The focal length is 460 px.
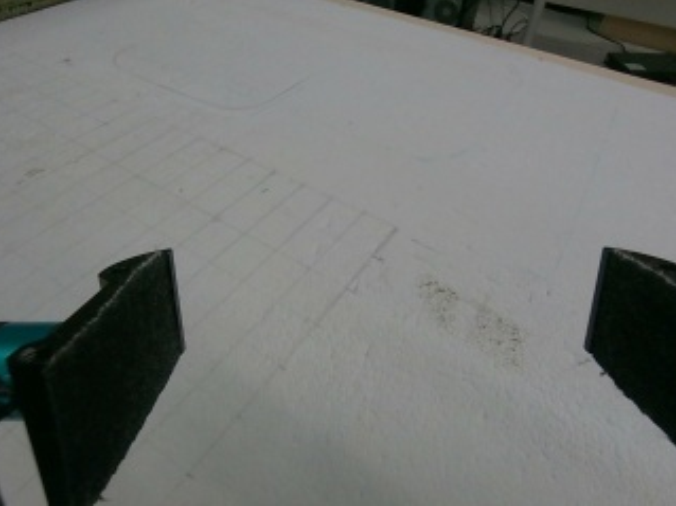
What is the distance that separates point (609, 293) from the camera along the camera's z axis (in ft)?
0.300

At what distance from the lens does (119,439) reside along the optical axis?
0.071 meters

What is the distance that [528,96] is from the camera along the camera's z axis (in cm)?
33.9

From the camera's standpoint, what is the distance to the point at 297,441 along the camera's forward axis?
155 millimetres

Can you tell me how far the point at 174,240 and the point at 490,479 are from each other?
6.49 inches

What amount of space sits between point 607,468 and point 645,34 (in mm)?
2533

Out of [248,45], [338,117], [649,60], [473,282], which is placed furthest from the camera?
[649,60]

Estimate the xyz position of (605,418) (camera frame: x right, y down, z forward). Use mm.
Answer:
(97, 60, 167)

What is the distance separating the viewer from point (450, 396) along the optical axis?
0.170m

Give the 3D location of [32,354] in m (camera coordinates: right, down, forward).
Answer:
(-0.038, 0.013, 0.057)

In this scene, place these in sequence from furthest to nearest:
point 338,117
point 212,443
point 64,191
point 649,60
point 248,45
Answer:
point 649,60 → point 248,45 → point 338,117 → point 64,191 → point 212,443

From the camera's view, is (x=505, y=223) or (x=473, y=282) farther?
(x=505, y=223)

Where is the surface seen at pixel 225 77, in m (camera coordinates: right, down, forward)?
(-0.083, -0.129, 0.337)

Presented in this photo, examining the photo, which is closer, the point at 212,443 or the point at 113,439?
the point at 113,439

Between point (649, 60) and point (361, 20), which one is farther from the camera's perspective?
point (649, 60)

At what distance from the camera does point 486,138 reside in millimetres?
296

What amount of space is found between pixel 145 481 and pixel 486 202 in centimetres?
20.3

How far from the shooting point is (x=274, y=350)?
0.180 m

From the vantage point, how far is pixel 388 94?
13.00 inches

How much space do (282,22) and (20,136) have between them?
24.5 centimetres

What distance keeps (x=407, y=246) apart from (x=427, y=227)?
0.71 inches

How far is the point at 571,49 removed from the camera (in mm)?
2088

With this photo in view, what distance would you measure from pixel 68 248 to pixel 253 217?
8.6 cm
